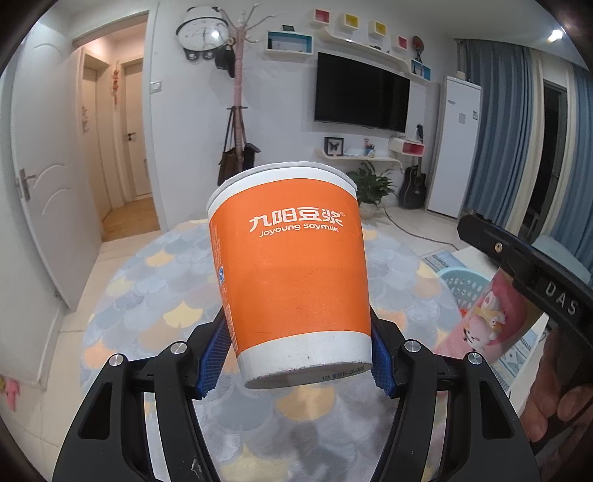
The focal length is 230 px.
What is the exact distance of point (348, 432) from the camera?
0.500 ft

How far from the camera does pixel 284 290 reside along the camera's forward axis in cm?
7.8

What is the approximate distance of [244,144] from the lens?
4.551ft

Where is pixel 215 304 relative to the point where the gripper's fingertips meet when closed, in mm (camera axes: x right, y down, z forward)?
(-108, 44, 152)

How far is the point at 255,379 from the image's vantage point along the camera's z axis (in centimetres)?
7.2

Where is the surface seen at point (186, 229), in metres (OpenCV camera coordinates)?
(-0.230, -0.034, 0.434)

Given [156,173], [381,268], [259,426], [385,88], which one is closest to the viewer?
[259,426]

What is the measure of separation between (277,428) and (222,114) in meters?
1.75

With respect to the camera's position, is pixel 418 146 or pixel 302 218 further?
pixel 418 146

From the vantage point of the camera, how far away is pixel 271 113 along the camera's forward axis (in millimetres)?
1527

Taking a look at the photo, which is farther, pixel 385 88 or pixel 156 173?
pixel 385 88

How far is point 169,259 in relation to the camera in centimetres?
35.5

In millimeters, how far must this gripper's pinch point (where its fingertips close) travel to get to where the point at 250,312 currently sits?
55

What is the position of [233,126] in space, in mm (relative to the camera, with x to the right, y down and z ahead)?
(-412, -771, 1293)

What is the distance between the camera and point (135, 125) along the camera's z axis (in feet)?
7.10

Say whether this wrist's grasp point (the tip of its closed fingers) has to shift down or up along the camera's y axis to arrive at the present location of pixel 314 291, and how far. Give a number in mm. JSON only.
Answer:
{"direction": "up", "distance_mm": 19}

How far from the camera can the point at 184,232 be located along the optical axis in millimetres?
423

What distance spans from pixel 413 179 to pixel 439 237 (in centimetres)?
77.0

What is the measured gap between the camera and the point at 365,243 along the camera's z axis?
412mm

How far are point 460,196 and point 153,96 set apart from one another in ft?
10.29

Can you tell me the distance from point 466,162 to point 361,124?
1.32 meters

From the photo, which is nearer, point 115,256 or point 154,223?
point 115,256

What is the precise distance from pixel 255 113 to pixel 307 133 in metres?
0.46

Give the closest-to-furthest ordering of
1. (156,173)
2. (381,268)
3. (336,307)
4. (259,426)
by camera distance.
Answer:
(336,307), (259,426), (381,268), (156,173)

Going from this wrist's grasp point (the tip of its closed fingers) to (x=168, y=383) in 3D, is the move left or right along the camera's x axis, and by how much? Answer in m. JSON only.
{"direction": "left", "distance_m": 0.040}

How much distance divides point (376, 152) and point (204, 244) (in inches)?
84.16

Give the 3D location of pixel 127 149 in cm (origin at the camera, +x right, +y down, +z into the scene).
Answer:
(-233.9, -132.6, 229.0)
